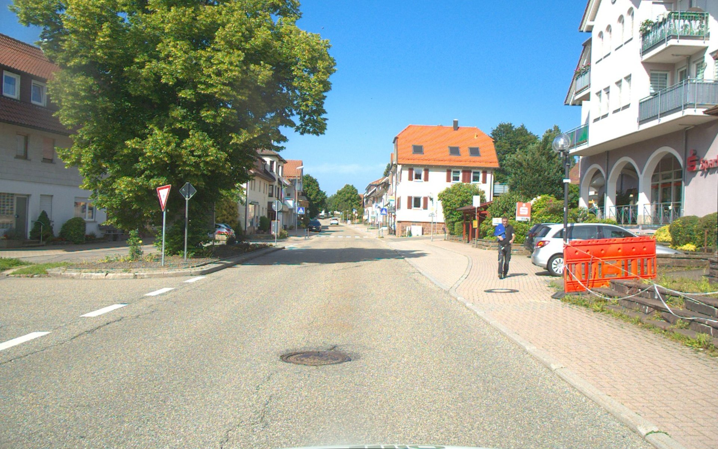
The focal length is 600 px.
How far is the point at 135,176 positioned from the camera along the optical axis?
19874mm

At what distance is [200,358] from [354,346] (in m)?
1.92

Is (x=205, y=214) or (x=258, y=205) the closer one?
(x=205, y=214)

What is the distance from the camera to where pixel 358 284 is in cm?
1621

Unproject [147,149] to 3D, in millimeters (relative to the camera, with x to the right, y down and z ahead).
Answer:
(-6786, -2131, 18833)

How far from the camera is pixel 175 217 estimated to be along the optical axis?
22.0 meters

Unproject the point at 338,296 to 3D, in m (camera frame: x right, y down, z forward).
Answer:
(-0.58, 1.58, 13.24)

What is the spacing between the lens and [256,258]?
1024 inches

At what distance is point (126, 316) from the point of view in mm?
10186

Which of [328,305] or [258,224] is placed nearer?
[328,305]

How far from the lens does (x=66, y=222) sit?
31784 mm

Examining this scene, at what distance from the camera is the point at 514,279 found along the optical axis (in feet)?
58.4

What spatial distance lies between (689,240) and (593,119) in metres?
15.4

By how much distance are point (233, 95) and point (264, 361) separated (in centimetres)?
1348

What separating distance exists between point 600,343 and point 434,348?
2207mm

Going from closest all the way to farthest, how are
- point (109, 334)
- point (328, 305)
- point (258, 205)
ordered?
1. point (109, 334)
2. point (328, 305)
3. point (258, 205)

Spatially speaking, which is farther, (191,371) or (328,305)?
(328,305)

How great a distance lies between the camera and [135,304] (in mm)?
11884

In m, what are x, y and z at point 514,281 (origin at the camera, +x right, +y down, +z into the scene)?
(4.13, 1.60, 16.73)

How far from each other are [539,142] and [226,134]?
2516 centimetres

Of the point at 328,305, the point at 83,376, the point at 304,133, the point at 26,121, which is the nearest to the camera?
the point at 83,376

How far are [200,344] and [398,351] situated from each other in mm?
2578

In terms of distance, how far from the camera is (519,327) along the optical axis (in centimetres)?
910
